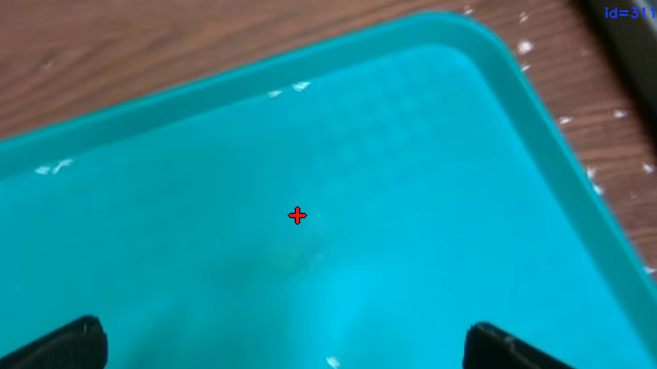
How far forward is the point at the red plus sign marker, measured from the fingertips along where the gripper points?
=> about 125mm
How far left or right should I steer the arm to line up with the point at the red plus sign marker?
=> right: 7mm
